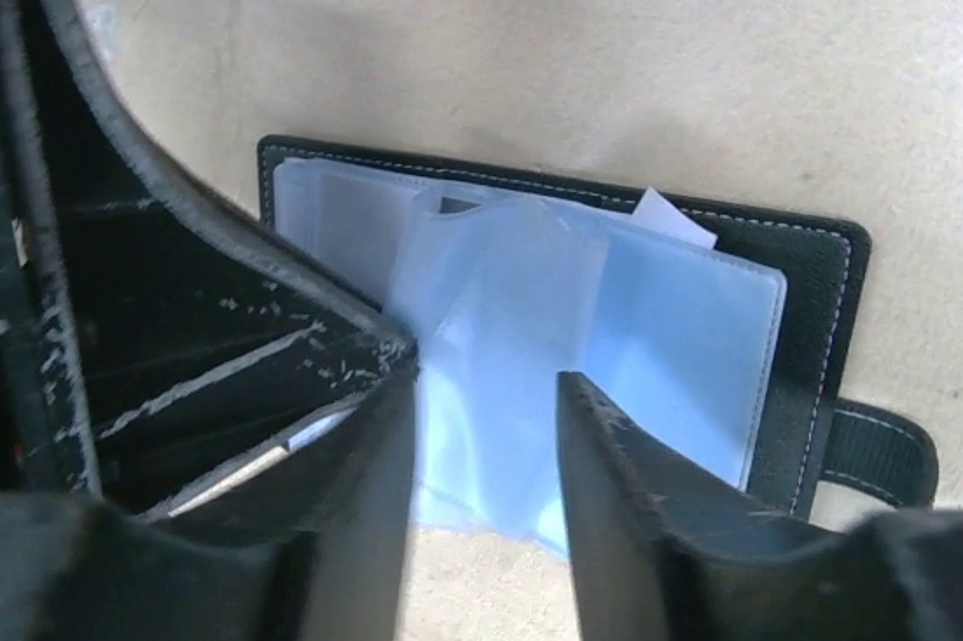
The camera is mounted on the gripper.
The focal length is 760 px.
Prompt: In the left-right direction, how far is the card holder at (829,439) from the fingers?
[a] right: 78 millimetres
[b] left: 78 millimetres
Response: a

